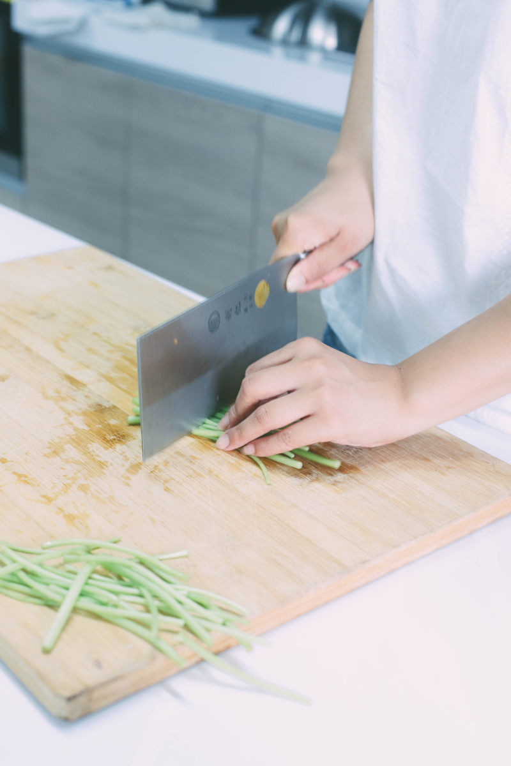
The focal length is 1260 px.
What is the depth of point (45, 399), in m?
0.99
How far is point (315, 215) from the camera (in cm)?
107.3
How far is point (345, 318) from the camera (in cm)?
118.4
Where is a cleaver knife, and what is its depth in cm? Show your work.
Pixel: (211, 352)
Edges: (141, 426), (305, 253)
Size in the image = √((305 − 141)² + (426 − 253)²) = 238 px
Physical size ≈ 18.5 cm
Depth = focal length × physical size ÷ size in the image = 1260 × 18.5 ÷ 238 = 97.9 cm
